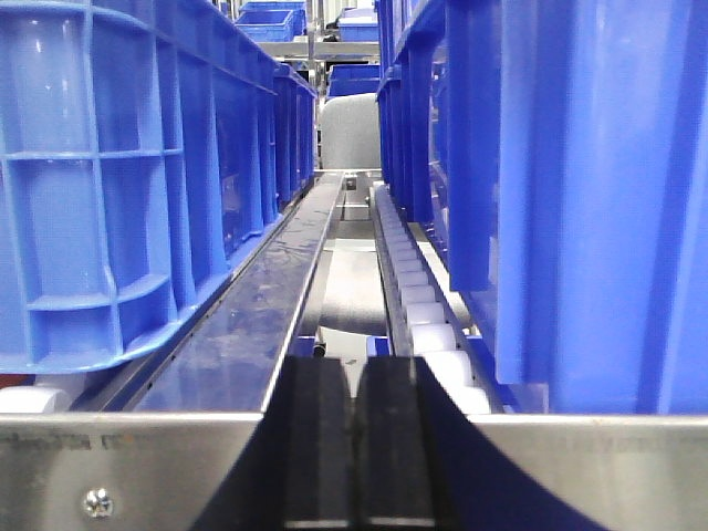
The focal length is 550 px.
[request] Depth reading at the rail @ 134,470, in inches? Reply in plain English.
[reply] Roughly 6.6 in from the viewpoint.
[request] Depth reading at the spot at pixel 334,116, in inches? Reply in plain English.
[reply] Roughly 63.3 in from the viewpoint.
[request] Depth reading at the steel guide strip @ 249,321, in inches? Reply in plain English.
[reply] Roughly 10.2 in from the viewpoint.
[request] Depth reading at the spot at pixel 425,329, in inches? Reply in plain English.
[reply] Roughly 12.0 in from the viewpoint.
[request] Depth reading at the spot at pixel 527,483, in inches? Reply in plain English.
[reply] Roughly 2.9 in from the viewpoint.
